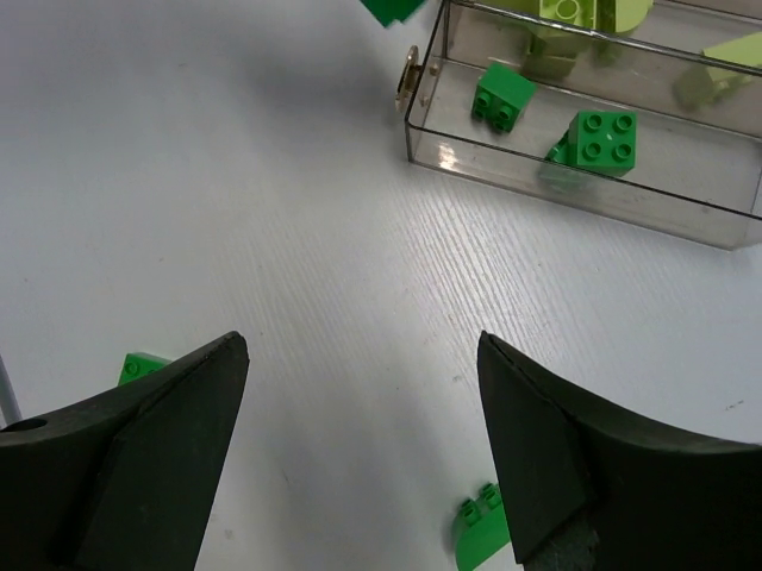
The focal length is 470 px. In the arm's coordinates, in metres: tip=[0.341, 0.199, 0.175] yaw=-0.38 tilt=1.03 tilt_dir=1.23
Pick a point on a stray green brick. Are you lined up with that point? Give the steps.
Stray green brick: at (138, 365)
Spot straight below the gripper: (385, 351)
Error right in the picture ≈ -0.162 m
Error up in the picture ≈ -0.011 m
Picture right, in the arm's axes = (cos(yaw), sin(yaw)) = (cos(-0.38), sin(-0.38)) = (0.929, -0.371)
Picture up, in the arm's axes = (-sin(yaw), cos(yaw)) = (0.371, 0.929)
Move = error right · picture right + error up · picture up = -0.162 · (0.929, -0.371) + (-0.011) · (0.371, 0.929) = (-0.155, 0.050) m
Goal = tip + move = (0.341, 0.199) + (-0.155, 0.050) = (0.186, 0.249) m
Length of the move = √((-0.155)² + 0.050²) = 0.163 m
Lined up (within 0.02 m)? 0.163 ≥ 0.02, so no
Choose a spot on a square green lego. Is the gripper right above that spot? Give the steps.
Square green lego: at (601, 136)
Spot straight below the gripper: (385, 351)
Error right in the picture ≈ 0.123 m
Error up in the picture ≈ 0.119 m
Picture right, in the arm's axes = (cos(yaw), sin(yaw)) = (cos(-0.38), sin(-0.38)) = (0.929, -0.371)
Picture up, in the arm's axes = (-sin(yaw), cos(yaw)) = (0.371, 0.929)
Move = error right · picture right + error up · picture up = 0.123 · (0.929, -0.371) + 0.119 · (0.371, 0.929) = (0.158, 0.065) m
Goal = tip + move = (0.341, 0.199) + (0.158, 0.065) = (0.499, 0.264) m
Length of the move = √(0.158² + 0.065²) = 0.171 m
Lined up (within 0.02 m)? 0.171 ≥ 0.02, so no
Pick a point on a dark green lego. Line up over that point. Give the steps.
Dark green lego: at (504, 94)
Spot straight below the gripper: (385, 351)
Error right in the picture ≈ 0.073 m
Error up in the picture ≈ 0.156 m
Picture right, in the arm's axes = (cos(yaw), sin(yaw)) = (cos(-0.38), sin(-0.38)) = (0.929, -0.371)
Picture up, in the arm's axes = (-sin(yaw), cos(yaw)) = (0.371, 0.929)
Move = error right · picture right + error up · picture up = 0.073 · (0.929, -0.371) + 0.156 · (0.371, 0.929) = (0.126, 0.118) m
Goal = tip + move = (0.341, 0.199) + (0.126, 0.118) = (0.467, 0.317) m
Length of the move = √(0.126² + 0.118²) = 0.173 m
Already lined up (within 0.02 m)? 0.173 ≥ 0.02, so no
